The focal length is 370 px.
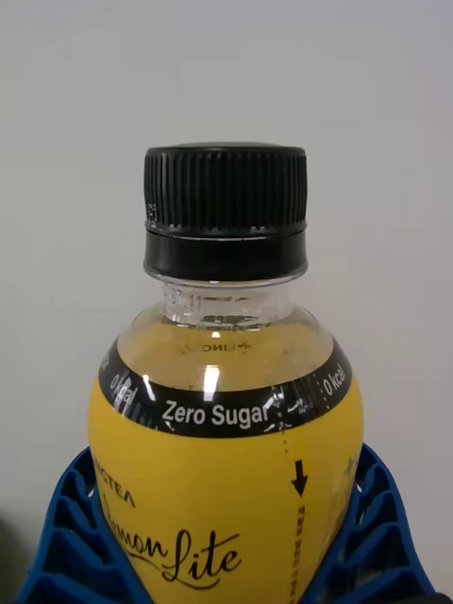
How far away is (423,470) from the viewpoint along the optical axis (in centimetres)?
20.6

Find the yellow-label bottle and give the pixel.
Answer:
(226,472)

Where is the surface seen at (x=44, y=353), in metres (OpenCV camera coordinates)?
(-0.119, 0.034, 0.244)

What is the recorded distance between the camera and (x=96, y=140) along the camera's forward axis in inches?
8.65

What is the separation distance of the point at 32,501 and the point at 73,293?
0.161 m

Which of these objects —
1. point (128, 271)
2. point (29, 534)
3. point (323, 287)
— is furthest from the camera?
point (29, 534)

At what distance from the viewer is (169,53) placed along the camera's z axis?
0.208m

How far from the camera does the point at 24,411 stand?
25.0 cm

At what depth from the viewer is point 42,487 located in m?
0.262

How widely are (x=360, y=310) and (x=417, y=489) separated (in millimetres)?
108

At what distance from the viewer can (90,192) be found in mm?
225

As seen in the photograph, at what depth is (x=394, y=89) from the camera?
0.620 feet

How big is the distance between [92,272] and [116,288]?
18 mm

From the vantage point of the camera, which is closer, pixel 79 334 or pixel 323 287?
pixel 323 287

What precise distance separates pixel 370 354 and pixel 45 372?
0.205 m

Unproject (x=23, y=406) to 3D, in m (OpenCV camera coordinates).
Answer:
(-0.137, 0.070, 0.250)

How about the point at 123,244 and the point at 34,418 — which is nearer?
the point at 123,244

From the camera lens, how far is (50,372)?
0.803 feet
